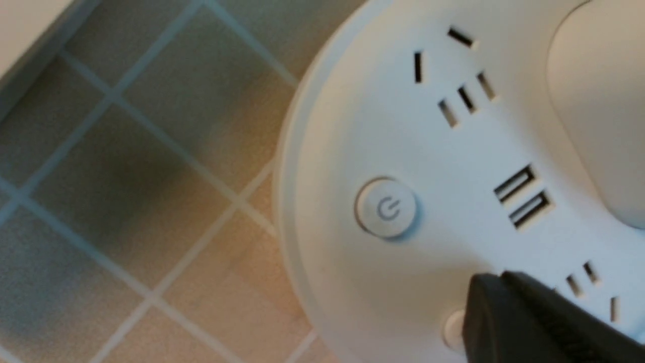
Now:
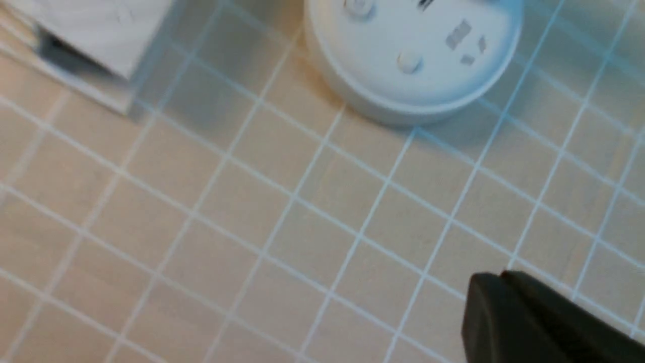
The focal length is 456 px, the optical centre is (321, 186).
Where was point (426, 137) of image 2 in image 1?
out of view
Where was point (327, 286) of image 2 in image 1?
out of view
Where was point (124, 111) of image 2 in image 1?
out of view
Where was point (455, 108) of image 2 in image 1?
out of view
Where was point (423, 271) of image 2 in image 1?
out of view
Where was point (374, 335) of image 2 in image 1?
out of view
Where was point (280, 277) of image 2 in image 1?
out of view
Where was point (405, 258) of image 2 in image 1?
out of view
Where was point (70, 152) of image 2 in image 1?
out of view
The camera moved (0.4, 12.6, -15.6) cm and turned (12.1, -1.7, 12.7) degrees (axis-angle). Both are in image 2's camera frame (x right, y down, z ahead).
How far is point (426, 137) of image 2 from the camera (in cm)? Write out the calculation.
Same point in image 1: out of view, so can't triangulate
Estimated depth ≈ 29.6 cm
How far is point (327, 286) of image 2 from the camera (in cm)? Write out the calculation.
Same point in image 1: out of view, so can't triangulate
Estimated depth ≈ 27.9 cm
